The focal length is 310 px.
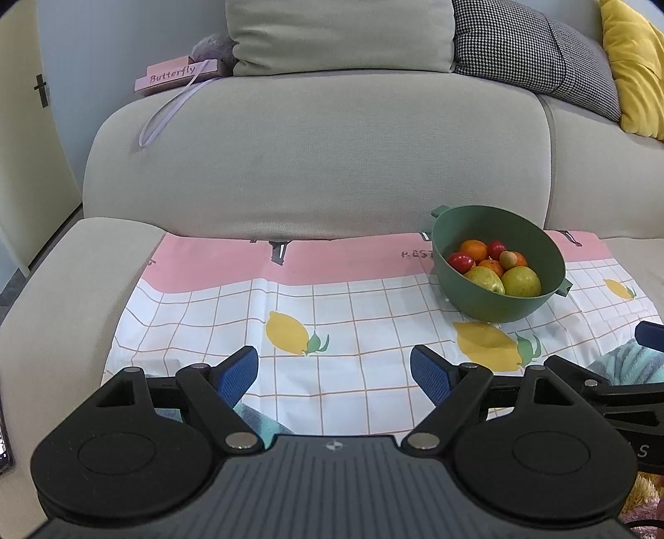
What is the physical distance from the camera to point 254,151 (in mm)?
468

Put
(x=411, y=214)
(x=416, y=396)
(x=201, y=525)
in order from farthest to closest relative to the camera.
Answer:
(x=411, y=214) → (x=416, y=396) → (x=201, y=525)

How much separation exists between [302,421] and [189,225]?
1.322ft

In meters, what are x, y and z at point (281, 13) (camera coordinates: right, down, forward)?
(-0.093, -0.440, 0.380)

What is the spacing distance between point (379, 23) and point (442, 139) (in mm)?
237

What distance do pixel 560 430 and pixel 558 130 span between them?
666 mm

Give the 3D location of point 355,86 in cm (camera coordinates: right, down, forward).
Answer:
(3.1, -31.0, 44.6)

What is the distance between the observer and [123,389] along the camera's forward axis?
0.249ft

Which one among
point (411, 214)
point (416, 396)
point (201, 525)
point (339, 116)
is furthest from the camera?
point (411, 214)

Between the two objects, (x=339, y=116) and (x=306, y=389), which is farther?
(x=339, y=116)

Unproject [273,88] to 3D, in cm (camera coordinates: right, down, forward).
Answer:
(-10.6, -31.1, 44.5)

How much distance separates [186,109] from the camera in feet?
1.450

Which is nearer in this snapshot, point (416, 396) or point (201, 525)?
point (201, 525)

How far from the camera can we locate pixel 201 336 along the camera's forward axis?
35.0 centimetres

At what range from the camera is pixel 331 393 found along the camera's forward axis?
31.4 cm

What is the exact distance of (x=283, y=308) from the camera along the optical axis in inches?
15.52

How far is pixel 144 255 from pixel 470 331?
0.504m

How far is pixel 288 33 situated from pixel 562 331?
24.57 inches

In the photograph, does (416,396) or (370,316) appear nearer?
(416,396)

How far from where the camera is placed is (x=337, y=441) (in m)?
0.061

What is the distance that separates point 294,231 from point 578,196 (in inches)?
23.76

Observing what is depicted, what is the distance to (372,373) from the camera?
0.331 meters

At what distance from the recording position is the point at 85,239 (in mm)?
424
